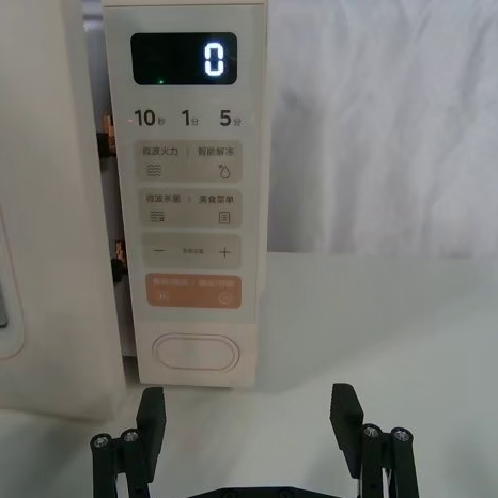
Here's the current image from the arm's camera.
What's your best estimate of how long the wide cream pill-shaped button is (metres)? Roughly is fine. Reply in plain English.

0.06 m.

Camera-to-wide cream pill-shaped button range (metres)? Roughly is fine. Reply in plain English.

About 0.28 m from the camera.

